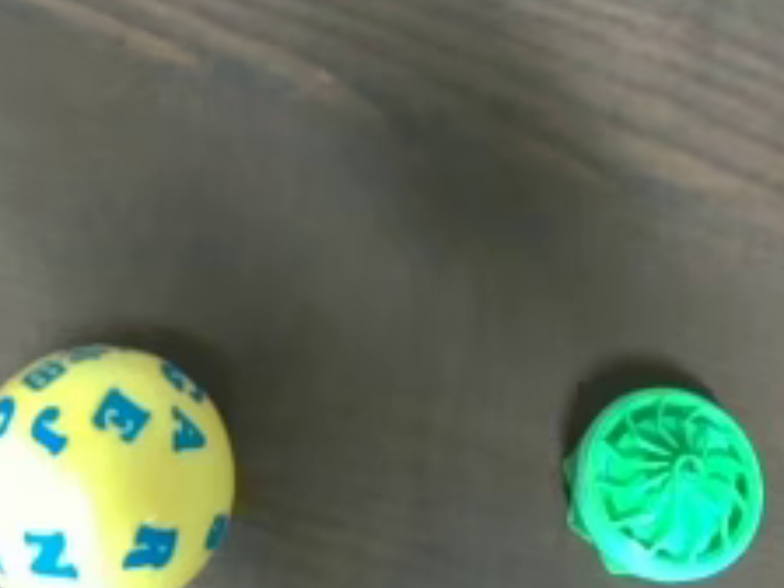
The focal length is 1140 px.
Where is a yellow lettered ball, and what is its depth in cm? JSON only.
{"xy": [96, 456], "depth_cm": 25.3}
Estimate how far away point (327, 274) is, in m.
0.345
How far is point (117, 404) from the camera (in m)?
0.260
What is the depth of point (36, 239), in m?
0.337
